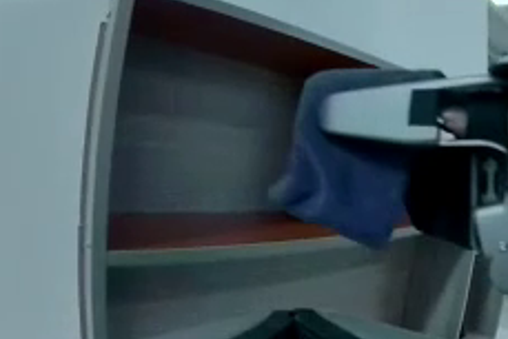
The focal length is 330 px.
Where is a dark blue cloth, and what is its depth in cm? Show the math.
Location: (344, 187)
Edge pixels: (296, 125), (408, 160)
Span in pixels = sqrt((408 - 296)**2 + (160 - 125)**2) = 117 px
True span ~ 6.8 cm
Depth = focal length * true span / span in pixels = 330 * 6.8 / 117 = 19.2 cm
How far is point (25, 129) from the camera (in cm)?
29.4
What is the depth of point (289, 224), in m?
0.406
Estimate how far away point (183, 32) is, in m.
0.332
